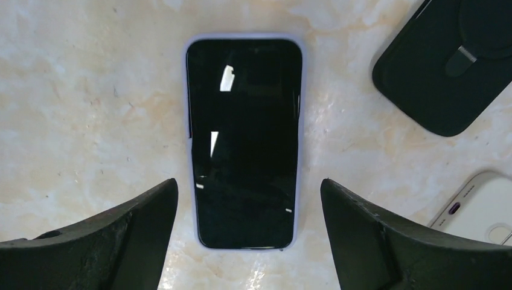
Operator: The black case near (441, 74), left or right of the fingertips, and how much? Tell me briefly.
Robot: Best guess: 11.9 cm to the right.
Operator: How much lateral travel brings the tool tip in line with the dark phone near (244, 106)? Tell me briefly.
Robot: I'd say 0.3 cm to the left.
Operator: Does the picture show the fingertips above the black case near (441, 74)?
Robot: No.
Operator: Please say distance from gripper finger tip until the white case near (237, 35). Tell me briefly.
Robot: 8.6 cm from the fingertips.
